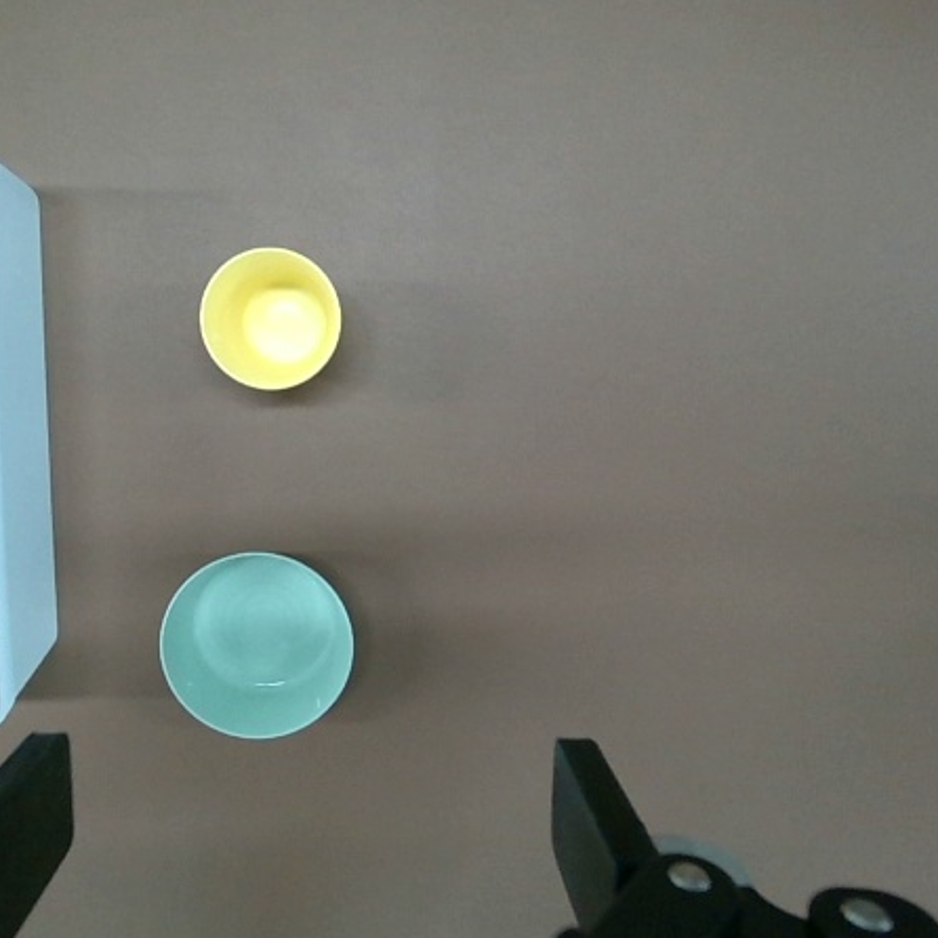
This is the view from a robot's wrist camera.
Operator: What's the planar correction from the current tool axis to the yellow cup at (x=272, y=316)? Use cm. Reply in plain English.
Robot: The alignment correction needed for the yellow cup at (x=272, y=316) in the end effector's frame is 5.3 cm left and 11.1 cm up.
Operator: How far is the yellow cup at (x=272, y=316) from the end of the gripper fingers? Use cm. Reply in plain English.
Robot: The distance separating the yellow cup at (x=272, y=316) from the fingertips is 39.7 cm.
